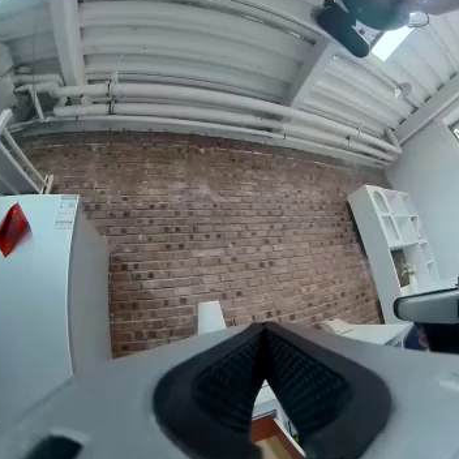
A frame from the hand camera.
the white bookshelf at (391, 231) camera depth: 168.0 cm
